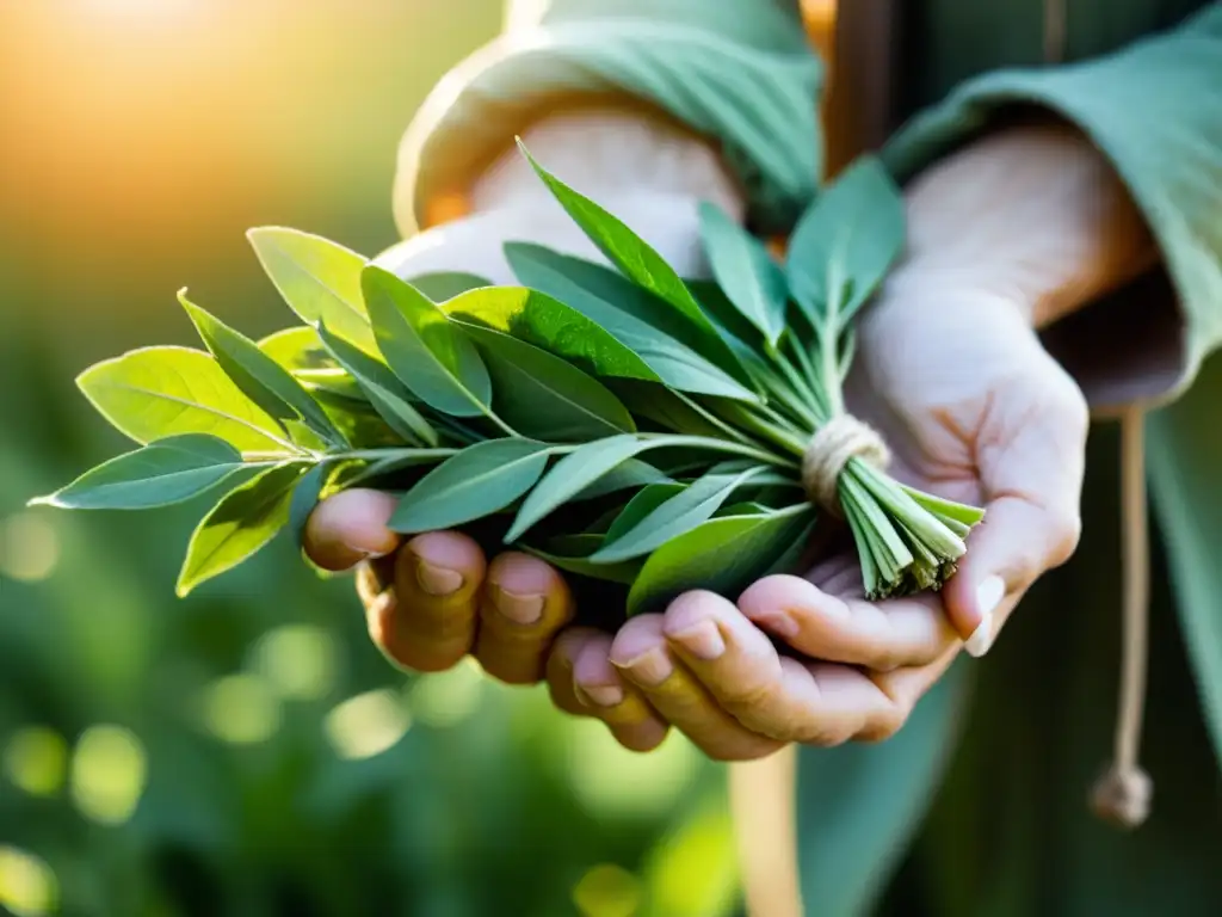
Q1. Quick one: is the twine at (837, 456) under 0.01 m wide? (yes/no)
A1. No

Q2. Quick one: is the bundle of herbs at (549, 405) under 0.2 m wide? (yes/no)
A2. Yes

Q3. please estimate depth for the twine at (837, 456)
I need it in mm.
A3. About 408 mm

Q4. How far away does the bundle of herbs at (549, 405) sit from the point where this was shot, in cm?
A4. About 39.8 cm

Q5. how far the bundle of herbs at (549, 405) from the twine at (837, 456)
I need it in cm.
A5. About 6.6 cm

